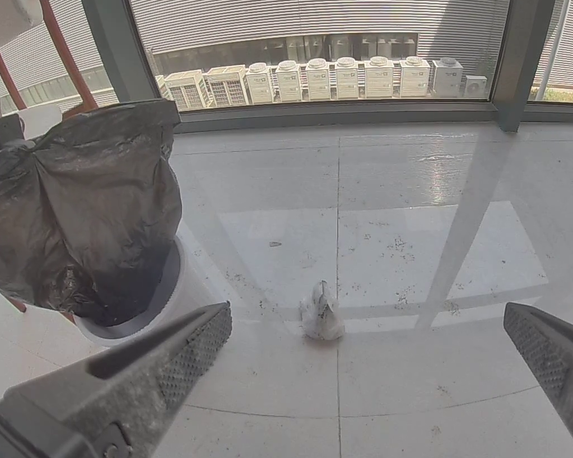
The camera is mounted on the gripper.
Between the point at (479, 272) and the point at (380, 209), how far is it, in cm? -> 31.3 cm
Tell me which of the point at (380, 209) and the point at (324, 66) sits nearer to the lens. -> The point at (380, 209) sits closer.
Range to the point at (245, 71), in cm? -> 104.2 cm, roughly.
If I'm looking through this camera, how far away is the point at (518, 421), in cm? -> Its depth is about 39.1 cm.
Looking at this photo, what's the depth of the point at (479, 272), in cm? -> That's 58.9 cm.
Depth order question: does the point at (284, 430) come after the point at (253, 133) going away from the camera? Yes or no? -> no
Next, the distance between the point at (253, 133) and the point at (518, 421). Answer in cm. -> Roughly 117.5 cm in a straight line.
